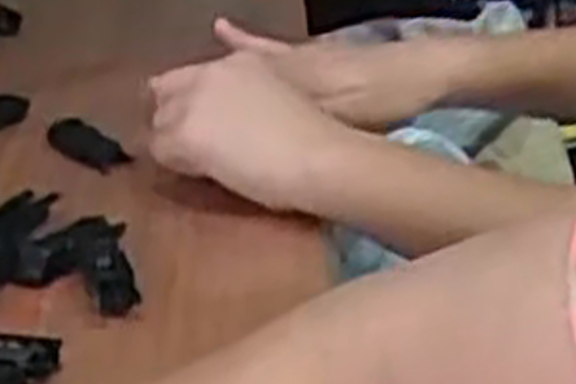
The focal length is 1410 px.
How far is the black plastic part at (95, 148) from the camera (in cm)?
80.6
